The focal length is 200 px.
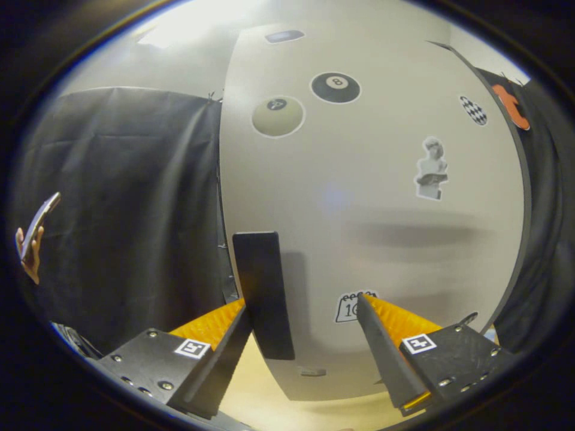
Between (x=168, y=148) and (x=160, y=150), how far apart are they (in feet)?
0.14

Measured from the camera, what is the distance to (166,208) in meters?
0.60

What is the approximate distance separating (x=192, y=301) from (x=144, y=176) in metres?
0.56

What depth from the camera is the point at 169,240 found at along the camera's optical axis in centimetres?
58.8

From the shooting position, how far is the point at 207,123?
0.81 m

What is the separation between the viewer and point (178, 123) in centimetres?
65.7

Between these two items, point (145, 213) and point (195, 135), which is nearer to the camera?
point (145, 213)

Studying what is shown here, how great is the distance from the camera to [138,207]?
50.4 centimetres

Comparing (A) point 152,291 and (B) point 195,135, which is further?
(B) point 195,135

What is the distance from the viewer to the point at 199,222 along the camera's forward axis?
28.71 inches

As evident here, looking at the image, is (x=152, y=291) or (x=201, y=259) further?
(x=201, y=259)

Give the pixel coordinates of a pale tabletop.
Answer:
[278,407]

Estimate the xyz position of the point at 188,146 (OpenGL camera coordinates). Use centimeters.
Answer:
(-42.0, 33.1, -70.7)

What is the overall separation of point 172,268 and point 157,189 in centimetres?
31.9

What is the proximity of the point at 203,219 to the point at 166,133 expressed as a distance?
44.1 cm

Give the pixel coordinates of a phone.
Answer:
[38, 219]

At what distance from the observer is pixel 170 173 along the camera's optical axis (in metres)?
0.62

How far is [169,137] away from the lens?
622 millimetres

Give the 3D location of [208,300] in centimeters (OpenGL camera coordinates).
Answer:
(-34.6, -40.3, -71.2)

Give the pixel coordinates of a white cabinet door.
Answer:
[374,197]
